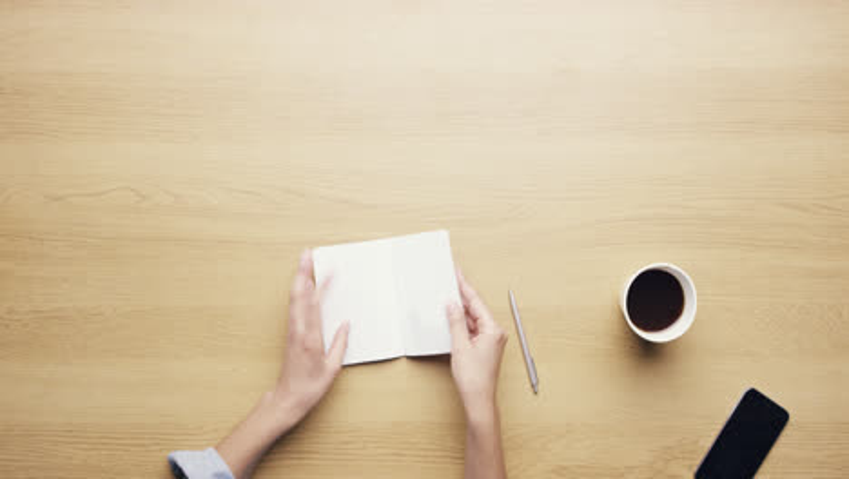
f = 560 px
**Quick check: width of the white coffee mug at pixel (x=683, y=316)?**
~3.6 in

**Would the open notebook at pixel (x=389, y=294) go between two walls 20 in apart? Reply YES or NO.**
YES

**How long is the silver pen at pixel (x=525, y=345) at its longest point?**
~5.3 in

